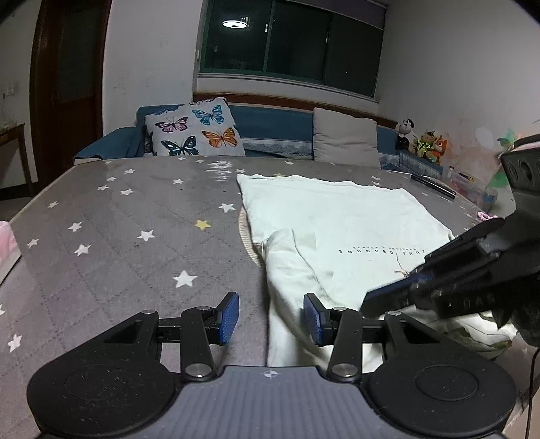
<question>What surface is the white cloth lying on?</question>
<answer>It's lying on a bed with a grey, star-patterned cover.</answer>
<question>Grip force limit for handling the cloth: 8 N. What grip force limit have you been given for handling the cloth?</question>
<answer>My grip force limit for the cloth is 8 N.</answer>
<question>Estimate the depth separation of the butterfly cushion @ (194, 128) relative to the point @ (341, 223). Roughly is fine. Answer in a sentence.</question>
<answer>My estimate is 110 cm.</answer>
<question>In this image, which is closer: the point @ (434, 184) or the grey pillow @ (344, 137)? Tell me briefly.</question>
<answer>Looks like the point @ (434, 184).</answer>
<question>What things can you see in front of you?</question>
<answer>I can see a bed with a star-patterned cover, a white cloth, two cushions, some soft toys, a window and my black gripper.</answer>
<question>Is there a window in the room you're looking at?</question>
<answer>Yes, there is.</answer>
